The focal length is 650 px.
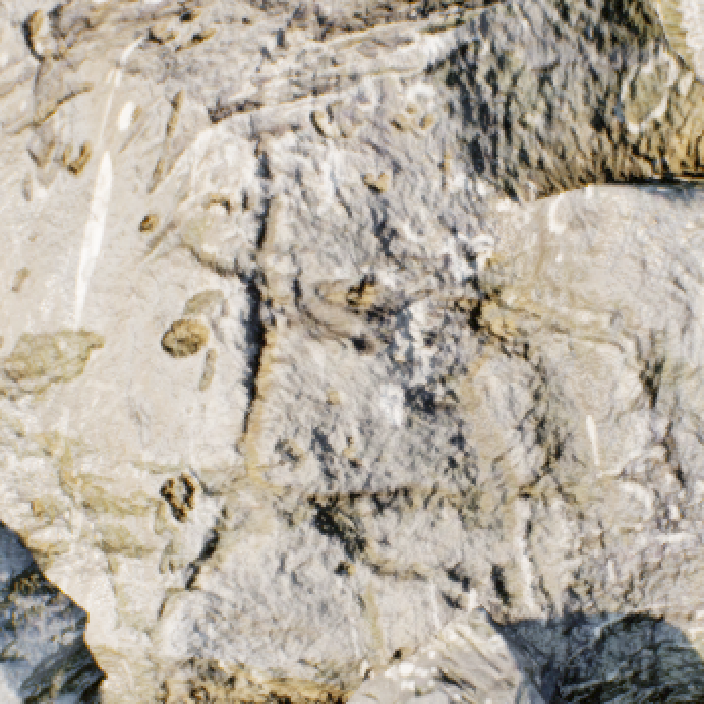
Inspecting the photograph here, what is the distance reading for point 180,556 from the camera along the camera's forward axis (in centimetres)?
634

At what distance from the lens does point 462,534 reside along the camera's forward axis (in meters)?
6.27

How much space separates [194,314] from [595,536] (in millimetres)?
4516

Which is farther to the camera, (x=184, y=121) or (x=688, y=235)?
(x=184, y=121)

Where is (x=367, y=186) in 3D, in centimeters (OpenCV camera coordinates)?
(18, -142, 610)

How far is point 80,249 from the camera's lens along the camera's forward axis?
22.2 ft

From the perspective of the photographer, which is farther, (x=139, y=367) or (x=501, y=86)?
(x=139, y=367)

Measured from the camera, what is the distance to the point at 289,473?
20.6 feet

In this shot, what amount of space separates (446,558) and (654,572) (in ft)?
7.29

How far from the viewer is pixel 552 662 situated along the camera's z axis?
6389 mm

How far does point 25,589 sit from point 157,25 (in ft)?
18.2

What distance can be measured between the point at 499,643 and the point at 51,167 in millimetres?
6297

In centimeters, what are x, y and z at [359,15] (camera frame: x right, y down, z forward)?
(12, -290, 628)

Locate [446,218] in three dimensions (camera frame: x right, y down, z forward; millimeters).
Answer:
(899, -1176, 6145)

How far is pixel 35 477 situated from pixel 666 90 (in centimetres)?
718

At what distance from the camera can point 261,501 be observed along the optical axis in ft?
20.7

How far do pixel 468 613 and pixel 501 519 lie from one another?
1045 millimetres

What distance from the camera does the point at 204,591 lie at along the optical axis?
20.7 ft

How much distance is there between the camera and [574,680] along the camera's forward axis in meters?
6.42

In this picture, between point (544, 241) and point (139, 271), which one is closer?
point (544, 241)

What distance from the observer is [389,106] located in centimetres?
604
